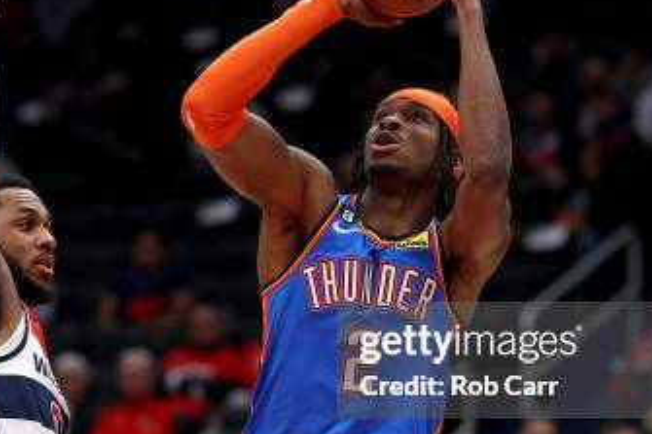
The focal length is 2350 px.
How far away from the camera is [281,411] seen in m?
6.51

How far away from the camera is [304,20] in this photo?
6502 mm

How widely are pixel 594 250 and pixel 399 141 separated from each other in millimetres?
8462

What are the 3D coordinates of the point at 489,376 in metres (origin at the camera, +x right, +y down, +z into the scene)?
(0.68, 0.67, 9.88)

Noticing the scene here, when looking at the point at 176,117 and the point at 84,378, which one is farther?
the point at 176,117

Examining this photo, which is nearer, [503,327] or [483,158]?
[483,158]

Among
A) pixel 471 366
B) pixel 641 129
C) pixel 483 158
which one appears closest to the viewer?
pixel 483 158

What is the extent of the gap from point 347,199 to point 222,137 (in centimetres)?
45

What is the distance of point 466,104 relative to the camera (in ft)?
21.3

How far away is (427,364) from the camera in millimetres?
6531

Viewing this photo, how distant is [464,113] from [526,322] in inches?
222

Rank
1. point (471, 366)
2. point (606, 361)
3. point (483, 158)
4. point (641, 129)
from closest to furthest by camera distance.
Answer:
point (483, 158) → point (471, 366) → point (606, 361) → point (641, 129)

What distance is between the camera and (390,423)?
643 centimetres

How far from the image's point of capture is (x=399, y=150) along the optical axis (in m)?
6.60

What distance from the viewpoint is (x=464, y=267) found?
6646 mm

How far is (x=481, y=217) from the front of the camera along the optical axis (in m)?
6.49

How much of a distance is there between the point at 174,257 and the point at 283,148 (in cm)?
993

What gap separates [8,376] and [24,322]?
0.18m

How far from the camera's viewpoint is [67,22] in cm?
1964

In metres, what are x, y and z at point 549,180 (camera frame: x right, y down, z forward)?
(1.51, -0.25, 15.93)

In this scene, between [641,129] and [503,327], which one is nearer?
[503,327]

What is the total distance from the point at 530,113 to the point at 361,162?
969 cm

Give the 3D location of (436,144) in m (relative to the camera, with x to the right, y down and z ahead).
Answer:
(0.31, -0.20, 6.68)
